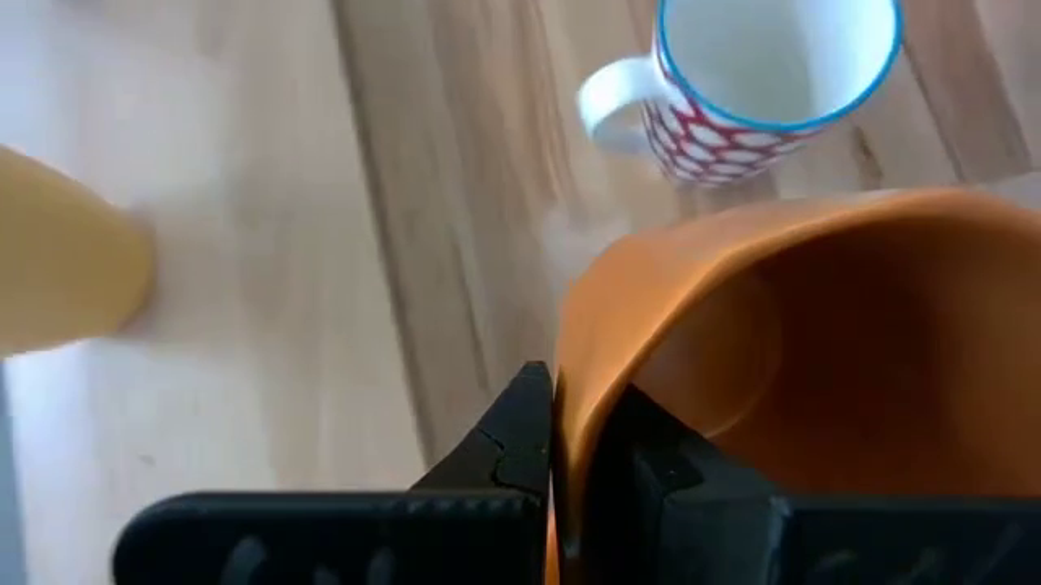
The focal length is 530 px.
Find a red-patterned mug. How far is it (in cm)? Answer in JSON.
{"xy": [760, 67], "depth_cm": 20.8}
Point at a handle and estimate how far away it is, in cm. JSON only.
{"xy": [623, 83], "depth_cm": 20.0}
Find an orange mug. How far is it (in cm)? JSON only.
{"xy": [818, 324], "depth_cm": 13.4}
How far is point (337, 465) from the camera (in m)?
0.240
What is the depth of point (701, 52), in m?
0.201
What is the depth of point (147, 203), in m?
0.261
